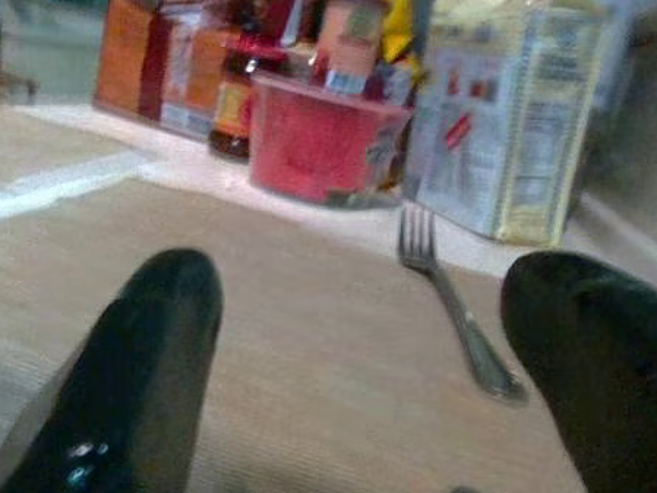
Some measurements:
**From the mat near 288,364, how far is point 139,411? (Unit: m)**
0.154 m

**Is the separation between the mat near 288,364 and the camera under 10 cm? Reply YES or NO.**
NO

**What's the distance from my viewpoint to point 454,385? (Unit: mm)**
228 mm

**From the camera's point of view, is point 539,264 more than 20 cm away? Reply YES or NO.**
NO

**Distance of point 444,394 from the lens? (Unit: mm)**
220 mm

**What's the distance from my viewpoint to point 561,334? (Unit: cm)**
8.7 cm

